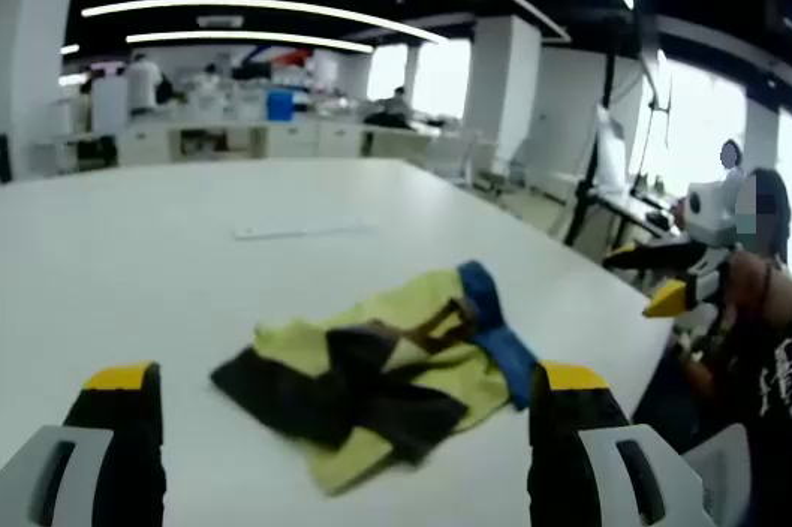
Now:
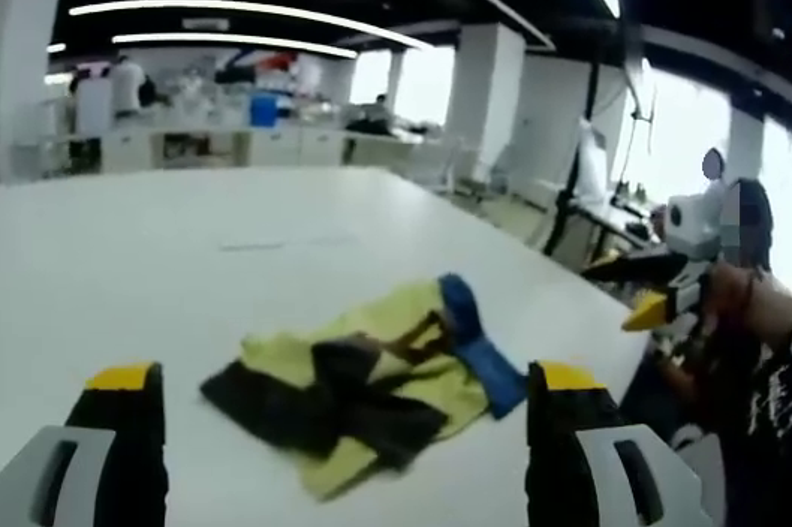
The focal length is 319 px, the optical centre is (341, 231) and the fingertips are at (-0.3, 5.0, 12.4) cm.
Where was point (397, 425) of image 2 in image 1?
[413, 416]
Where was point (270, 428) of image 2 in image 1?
[279, 418]
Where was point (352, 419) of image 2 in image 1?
[366, 410]
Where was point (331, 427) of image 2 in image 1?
[343, 417]
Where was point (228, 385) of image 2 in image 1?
[239, 373]
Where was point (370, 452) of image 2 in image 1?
[384, 444]
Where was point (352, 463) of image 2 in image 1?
[365, 455]
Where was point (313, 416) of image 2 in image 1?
[324, 406]
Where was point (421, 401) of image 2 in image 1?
[439, 391]
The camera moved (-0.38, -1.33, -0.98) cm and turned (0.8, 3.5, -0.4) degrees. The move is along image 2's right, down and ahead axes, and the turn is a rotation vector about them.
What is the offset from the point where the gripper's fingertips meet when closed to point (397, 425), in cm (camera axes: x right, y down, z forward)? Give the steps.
In image 1: (413, 416)
Lens distortion: too large to triangulate
Estimated depth ≈ 24.2 cm
Right of the camera ≈ 4.9 cm
Down from the camera ≈ 17.3 cm
Offset = (right, down, depth) - fingertips = (4.9, 17.3, 24.2) - (-0.3, 5.0, 12.4) = (5.2, 12.3, 11.8) cm
Between the fingers? no
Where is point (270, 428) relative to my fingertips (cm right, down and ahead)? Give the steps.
In image 1: (279, 418)
Lens distortion: too large to triangulate
Estimated depth ≈ 24.0 cm
Right of the camera ≈ -6.4 cm
Down from the camera ≈ 17.6 cm
Offset = (right, down, depth) - fingertips = (-6.4, 17.6, 24.0) - (-0.3, 5.0, 12.4) = (-6.1, 12.6, 11.6) cm
Between the fingers? no
